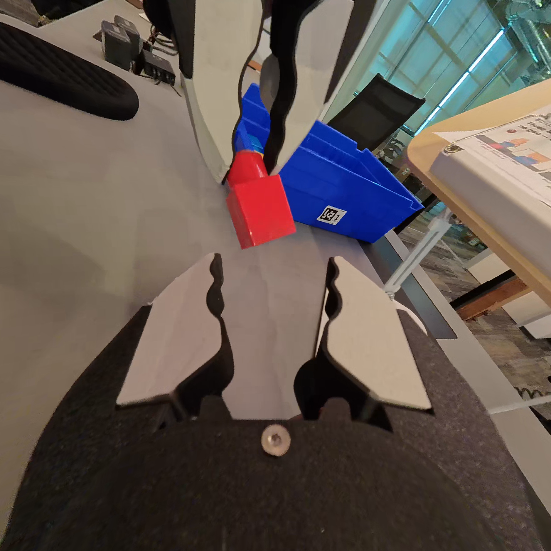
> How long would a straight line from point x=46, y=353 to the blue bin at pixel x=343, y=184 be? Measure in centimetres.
34.0
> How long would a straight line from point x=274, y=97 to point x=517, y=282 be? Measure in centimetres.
268.7
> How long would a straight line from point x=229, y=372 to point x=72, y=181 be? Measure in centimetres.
25.3
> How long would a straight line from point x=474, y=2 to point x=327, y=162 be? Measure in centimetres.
622.3
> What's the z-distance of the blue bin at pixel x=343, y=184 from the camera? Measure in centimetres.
32.5
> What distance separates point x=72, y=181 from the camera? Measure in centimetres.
21.9
